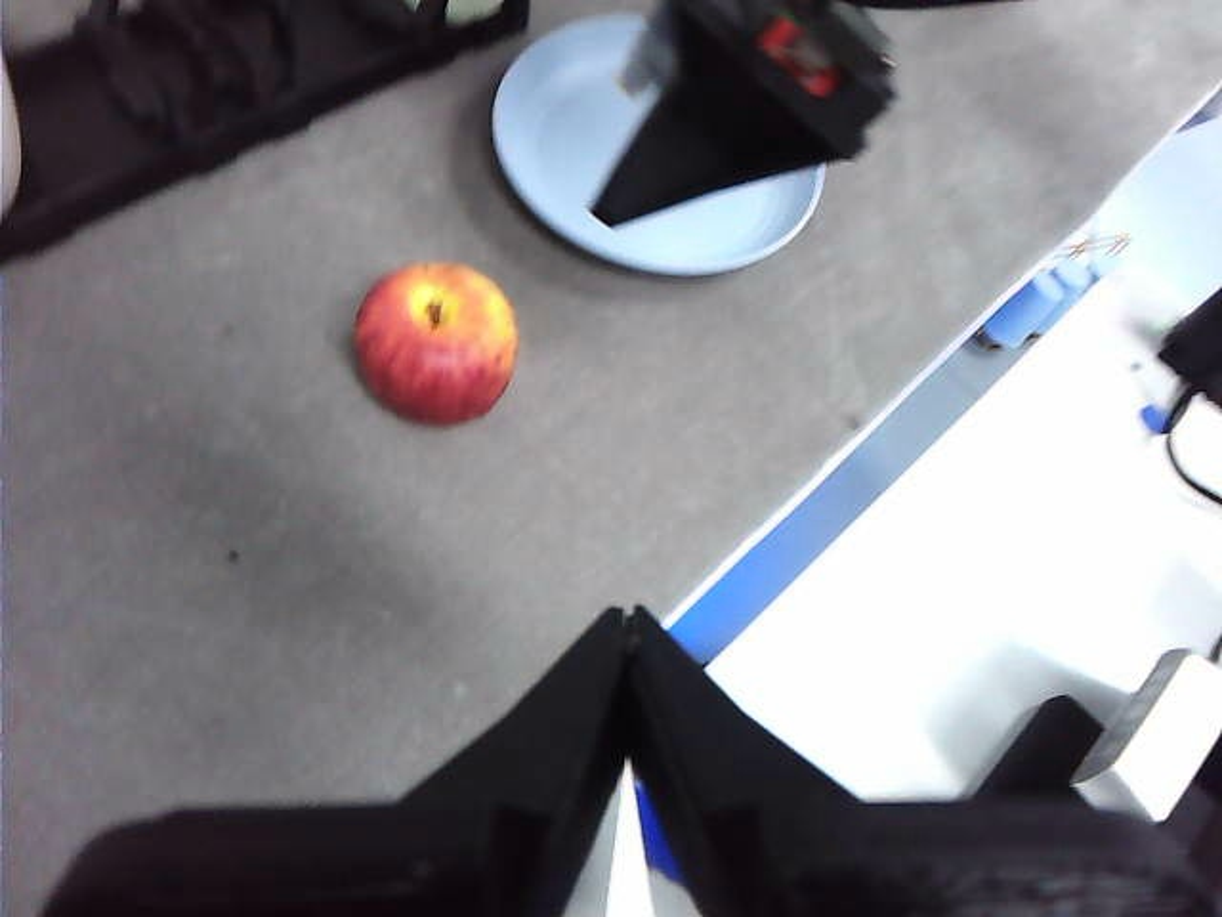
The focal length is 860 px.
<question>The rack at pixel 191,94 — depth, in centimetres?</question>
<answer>46.8 centimetres</answer>
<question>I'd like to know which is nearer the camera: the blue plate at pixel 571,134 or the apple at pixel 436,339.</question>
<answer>the apple</answer>
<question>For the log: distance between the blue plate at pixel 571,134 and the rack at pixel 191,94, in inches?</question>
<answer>8.2 inches</answer>
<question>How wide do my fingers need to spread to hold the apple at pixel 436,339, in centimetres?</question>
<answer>7.8 centimetres</answer>
